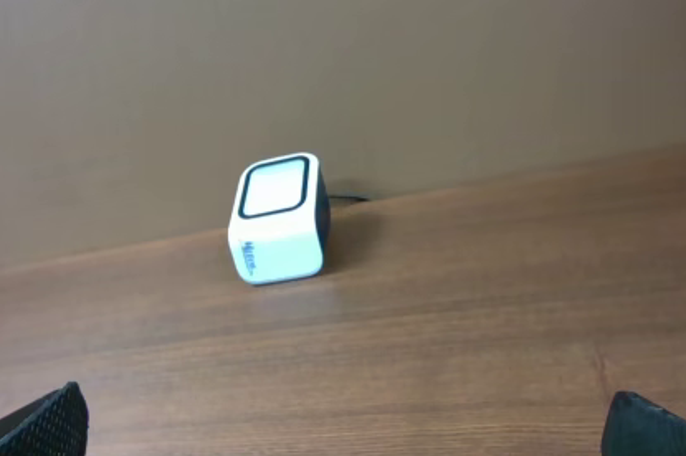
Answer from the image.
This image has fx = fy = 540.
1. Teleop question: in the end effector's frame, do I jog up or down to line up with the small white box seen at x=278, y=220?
It's down in the gripper's frame.
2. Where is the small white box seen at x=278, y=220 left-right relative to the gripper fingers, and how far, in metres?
Something like 0.066 m to the left.
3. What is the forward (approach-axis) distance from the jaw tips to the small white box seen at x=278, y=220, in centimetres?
Approximately 38.7 cm.
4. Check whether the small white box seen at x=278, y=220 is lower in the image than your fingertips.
No.
